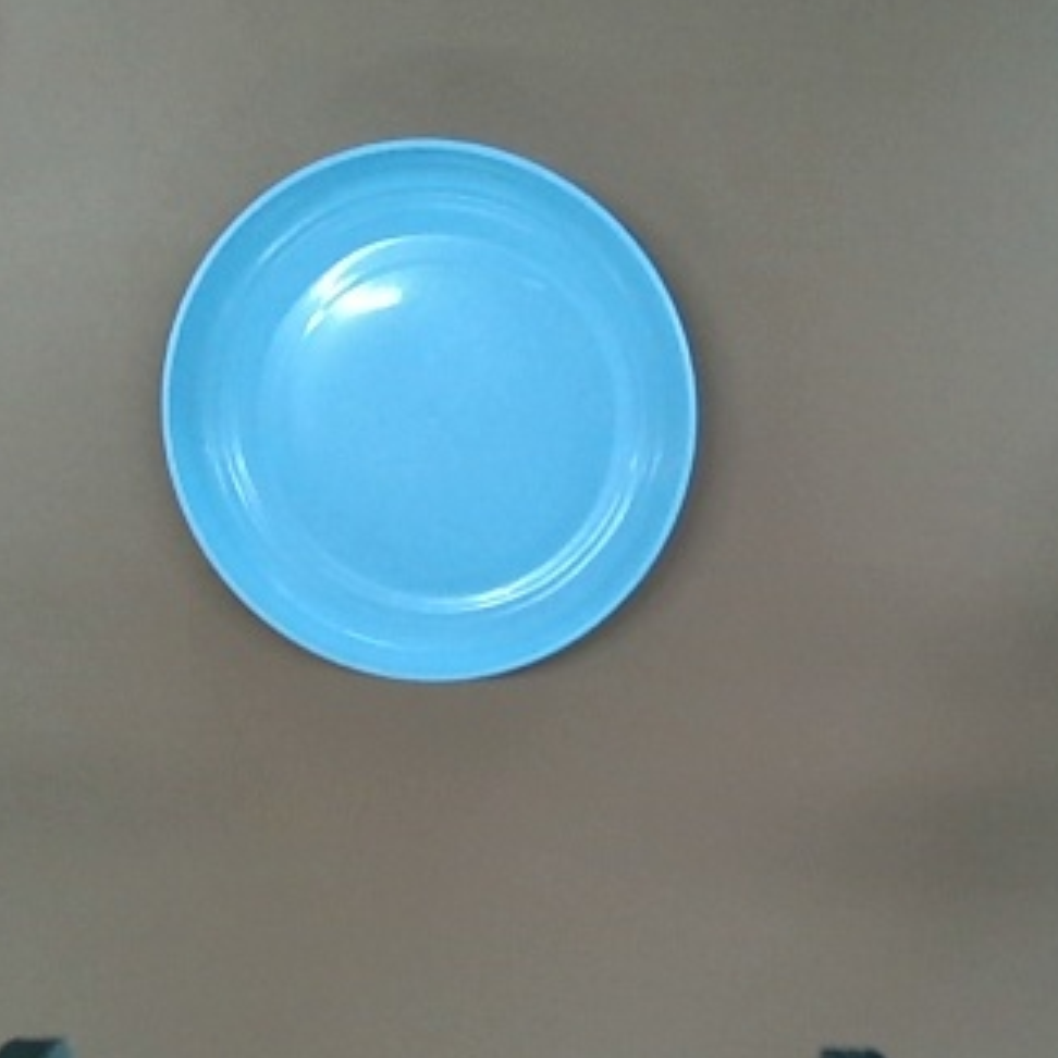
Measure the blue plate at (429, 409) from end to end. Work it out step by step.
Real size: about 20.0 cm
Edges: (429, 142), (429, 680)
Apparent size = 680 - 142 = 538 px
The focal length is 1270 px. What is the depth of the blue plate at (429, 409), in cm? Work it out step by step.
Distance from the camera = focal length * real size / apparent size = 1270 * 20.0 / 538 = 47.2 cm
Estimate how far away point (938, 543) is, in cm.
49.0
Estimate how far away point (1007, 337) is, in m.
0.473
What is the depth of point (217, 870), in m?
0.536
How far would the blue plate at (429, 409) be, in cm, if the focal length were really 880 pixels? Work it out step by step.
Distance from the camera = focal length * real size / apparent size = 880 * 20.0 / 538 = 32.7 cm
